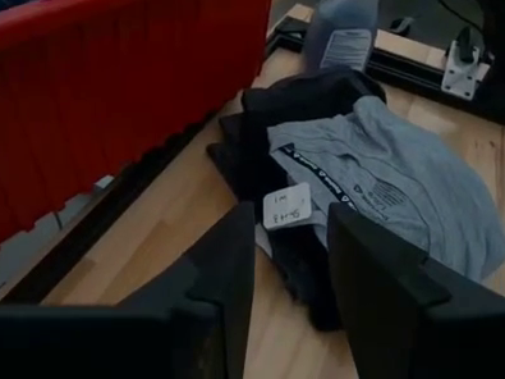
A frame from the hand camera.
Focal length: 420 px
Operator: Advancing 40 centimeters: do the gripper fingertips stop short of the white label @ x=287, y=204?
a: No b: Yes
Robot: a
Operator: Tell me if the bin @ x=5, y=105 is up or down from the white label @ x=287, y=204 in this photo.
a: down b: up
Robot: b
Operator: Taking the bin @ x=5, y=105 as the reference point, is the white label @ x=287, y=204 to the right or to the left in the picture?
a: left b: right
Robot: b
